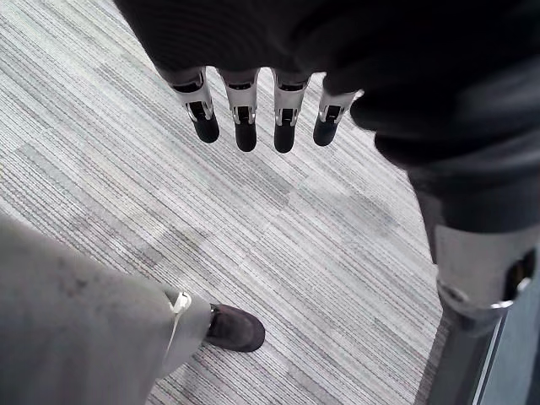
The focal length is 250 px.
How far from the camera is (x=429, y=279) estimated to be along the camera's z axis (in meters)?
0.611

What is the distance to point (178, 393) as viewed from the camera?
1.376 ft

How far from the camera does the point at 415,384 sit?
1.701 feet

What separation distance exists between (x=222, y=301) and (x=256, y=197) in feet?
0.745

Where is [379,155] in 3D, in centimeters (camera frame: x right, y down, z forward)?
(28.1, -14.9, 71.1)

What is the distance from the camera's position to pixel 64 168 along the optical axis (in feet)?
1.621

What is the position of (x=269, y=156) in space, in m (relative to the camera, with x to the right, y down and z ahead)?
(-0.020, -0.129, 0.624)

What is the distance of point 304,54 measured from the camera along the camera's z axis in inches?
2.61

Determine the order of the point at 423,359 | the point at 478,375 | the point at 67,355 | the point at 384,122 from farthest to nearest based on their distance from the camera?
1. the point at 423,359
2. the point at 478,375
3. the point at 67,355
4. the point at 384,122

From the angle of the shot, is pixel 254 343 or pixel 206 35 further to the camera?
pixel 254 343

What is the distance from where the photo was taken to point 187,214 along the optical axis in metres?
0.524

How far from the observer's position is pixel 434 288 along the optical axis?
608 millimetres

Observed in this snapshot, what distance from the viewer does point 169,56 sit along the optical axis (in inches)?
3.27

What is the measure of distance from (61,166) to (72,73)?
231 mm

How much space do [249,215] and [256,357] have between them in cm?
27.2

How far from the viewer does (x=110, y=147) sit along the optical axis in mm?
530

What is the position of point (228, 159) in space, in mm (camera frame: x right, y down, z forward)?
(-114, -117, 592)

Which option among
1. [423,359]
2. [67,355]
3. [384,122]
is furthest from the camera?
[423,359]

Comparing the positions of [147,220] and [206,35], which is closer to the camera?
[206,35]

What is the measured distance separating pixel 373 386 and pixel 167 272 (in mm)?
449

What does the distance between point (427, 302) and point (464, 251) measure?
0.623 meters

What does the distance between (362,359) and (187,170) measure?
1.737 ft

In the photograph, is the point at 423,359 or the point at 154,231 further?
the point at 423,359
